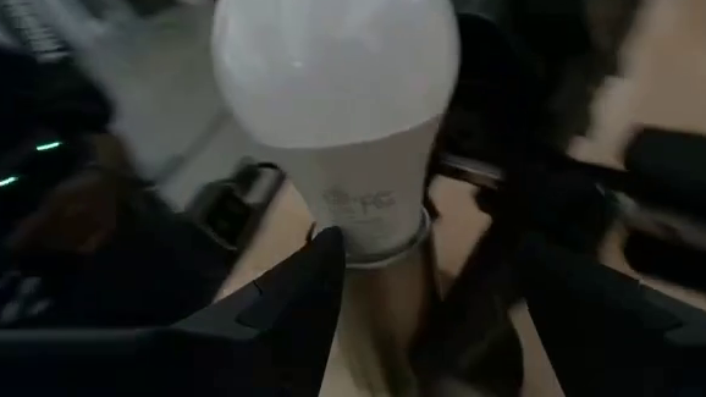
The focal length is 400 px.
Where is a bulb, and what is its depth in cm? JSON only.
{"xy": [336, 47], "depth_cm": 7.9}
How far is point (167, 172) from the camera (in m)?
2.257
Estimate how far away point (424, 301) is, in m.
0.133
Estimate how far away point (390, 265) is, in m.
0.117
